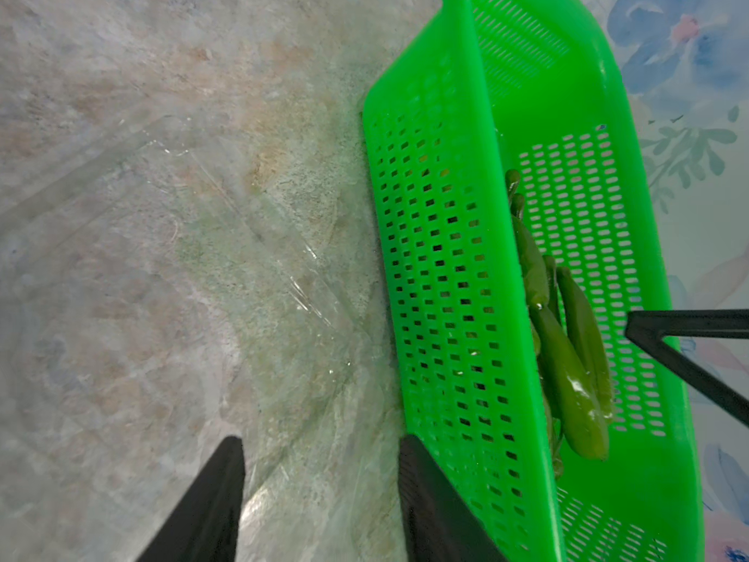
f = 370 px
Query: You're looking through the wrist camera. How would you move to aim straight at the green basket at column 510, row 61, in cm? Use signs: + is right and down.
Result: [+14.3, -7.7]
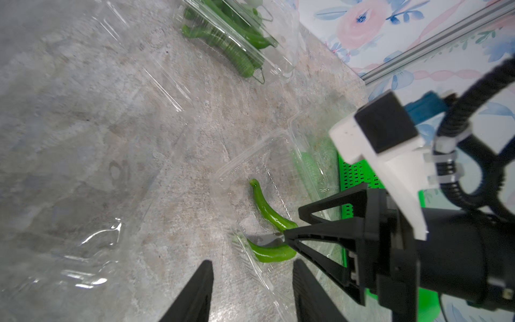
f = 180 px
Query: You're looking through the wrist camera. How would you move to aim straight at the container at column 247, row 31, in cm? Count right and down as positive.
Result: [-0.8, -12.7]
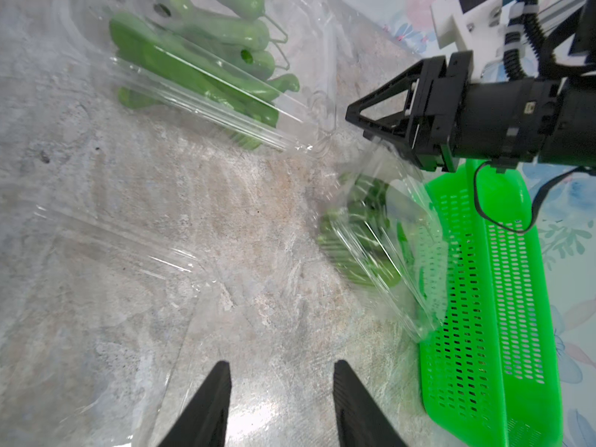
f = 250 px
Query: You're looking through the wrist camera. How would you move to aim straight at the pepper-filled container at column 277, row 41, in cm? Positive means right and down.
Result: [-0.6, -13.3]
